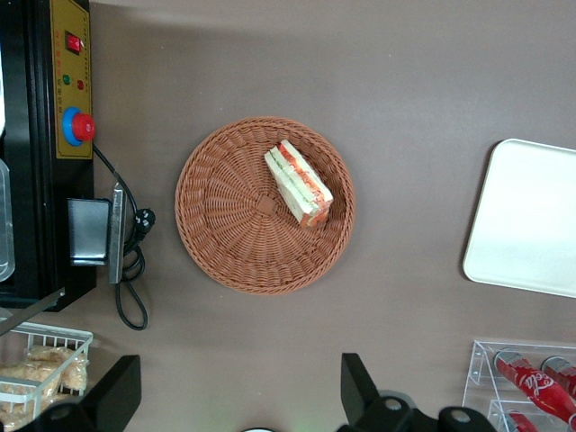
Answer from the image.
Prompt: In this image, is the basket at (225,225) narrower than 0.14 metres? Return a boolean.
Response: False

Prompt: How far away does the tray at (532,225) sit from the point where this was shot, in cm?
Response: Roughly 63.9 centimetres.

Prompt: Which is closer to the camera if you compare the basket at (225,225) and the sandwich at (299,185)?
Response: The sandwich.

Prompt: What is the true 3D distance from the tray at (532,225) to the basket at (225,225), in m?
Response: Roughly 0.560 metres.

